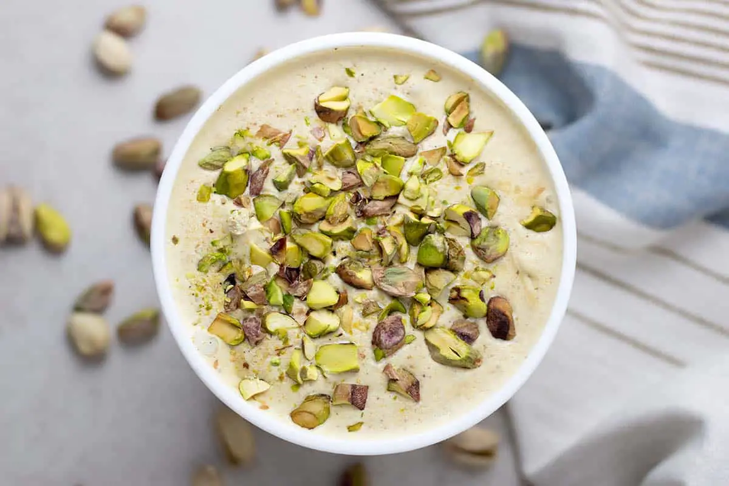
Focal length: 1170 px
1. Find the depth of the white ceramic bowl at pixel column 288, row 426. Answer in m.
I'd estimate 0.308 m.
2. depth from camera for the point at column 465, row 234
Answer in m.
I'd say 0.304 m.
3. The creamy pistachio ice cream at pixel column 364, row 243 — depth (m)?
About 0.303 m from the camera.
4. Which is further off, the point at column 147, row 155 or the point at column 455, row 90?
Farther: the point at column 147, row 155
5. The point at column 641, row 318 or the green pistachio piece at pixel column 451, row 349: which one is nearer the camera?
Should be the green pistachio piece at pixel column 451, row 349.
